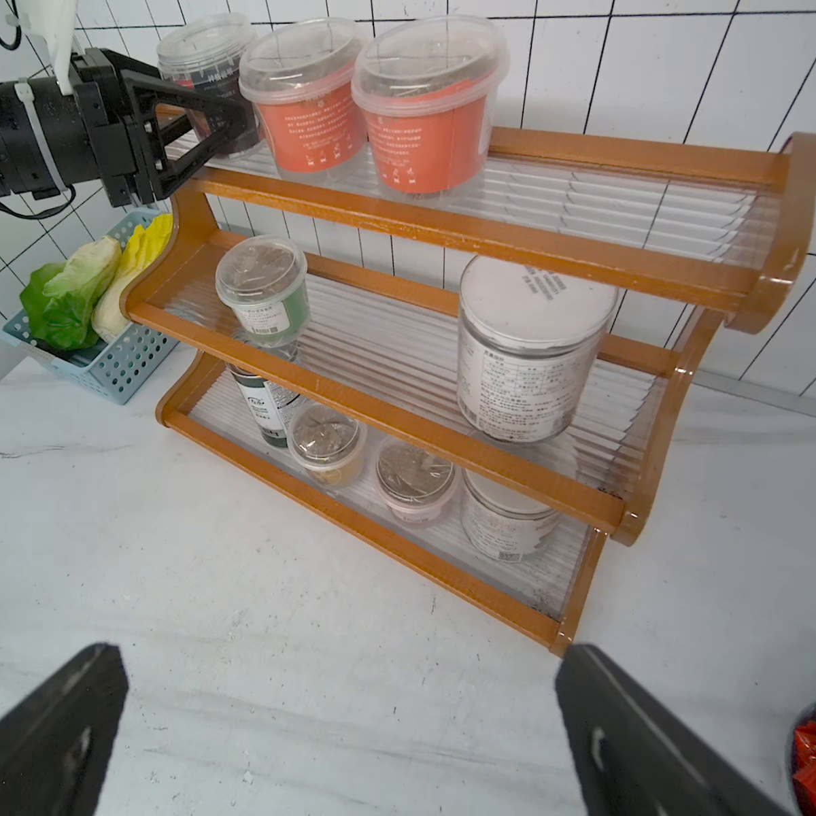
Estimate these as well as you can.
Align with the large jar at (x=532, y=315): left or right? Right
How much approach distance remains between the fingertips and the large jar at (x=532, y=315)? 18.4 cm
